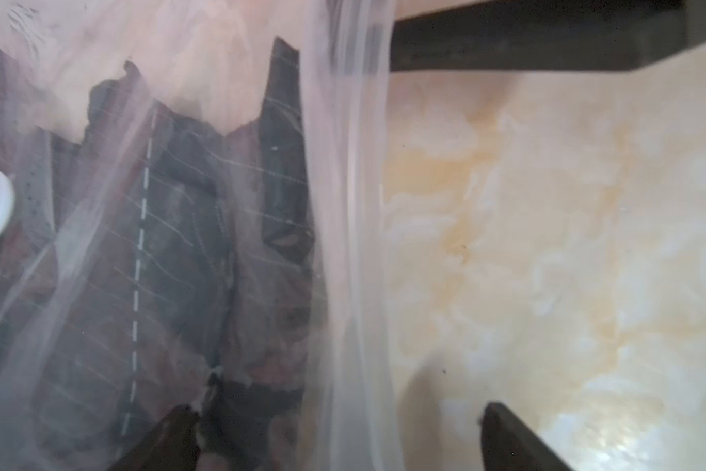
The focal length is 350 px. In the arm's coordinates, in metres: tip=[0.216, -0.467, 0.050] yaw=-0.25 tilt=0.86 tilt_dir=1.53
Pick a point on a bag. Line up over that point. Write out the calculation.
Bag: pixel (160, 73)
Where the gripper would land: (358, 407)
Offset right in the image ≈ -0.108 m
Offset up in the image ≈ 0.159 m
Image right, in the arm's axes = (cos(yaw), sin(yaw)) = (cos(-0.25), sin(-0.25)) = (0.969, -0.247)
Image up, in the arm's axes = (-sin(yaw), cos(yaw)) = (0.247, 0.969)
Move = offset right · image right + offset up · image up = -0.108 · (0.969, -0.247) + 0.159 · (0.247, 0.969) = (-0.065, 0.181) m
Goal = tip + move = (0.216, -0.467) + (-0.065, 0.181) = (0.151, -0.286) m
Distance to move = √((-0.065)² + 0.181²) = 0.192 m
Already lined up (within 0.02 m)? 0.192 ≥ 0.02, so no
